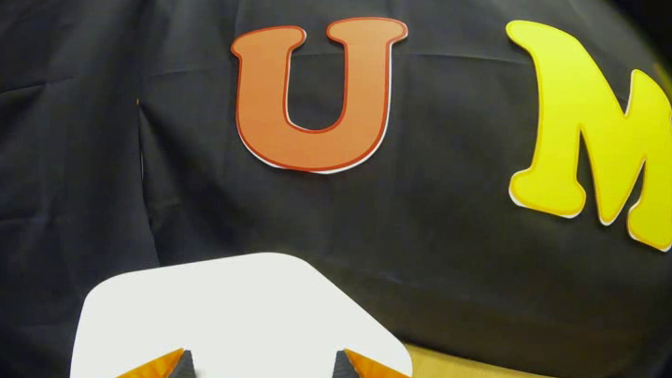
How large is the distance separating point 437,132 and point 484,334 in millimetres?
347

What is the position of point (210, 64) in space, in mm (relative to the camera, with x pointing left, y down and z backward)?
(224, -290, -506)

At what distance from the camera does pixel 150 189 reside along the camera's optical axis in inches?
23.53

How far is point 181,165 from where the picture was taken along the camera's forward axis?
55.9 centimetres

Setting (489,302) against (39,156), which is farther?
(39,156)

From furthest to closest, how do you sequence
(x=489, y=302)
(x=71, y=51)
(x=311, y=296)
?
(x=71, y=51) → (x=489, y=302) → (x=311, y=296)

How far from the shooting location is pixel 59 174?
45.9cm

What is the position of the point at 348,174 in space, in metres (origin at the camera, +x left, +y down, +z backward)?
(-0.018, -0.024, -0.429)

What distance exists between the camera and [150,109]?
548mm

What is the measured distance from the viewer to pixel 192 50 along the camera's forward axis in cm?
51.3

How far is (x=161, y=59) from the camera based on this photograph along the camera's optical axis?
0.528 meters

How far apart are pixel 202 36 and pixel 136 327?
24.19 inches

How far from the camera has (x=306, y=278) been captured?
219 millimetres

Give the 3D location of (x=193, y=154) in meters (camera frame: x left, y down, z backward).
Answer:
(0.274, -0.085, -0.537)

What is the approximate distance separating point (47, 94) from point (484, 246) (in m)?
0.893

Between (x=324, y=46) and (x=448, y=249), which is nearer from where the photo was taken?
(x=448, y=249)

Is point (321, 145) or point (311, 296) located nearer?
point (311, 296)

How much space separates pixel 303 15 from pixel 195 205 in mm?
477

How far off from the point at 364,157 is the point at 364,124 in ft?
0.171

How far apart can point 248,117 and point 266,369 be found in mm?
451

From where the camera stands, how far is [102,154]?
52.3cm

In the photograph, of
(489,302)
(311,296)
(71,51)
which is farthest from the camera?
(71,51)

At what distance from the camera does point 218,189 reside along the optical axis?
1.737 ft
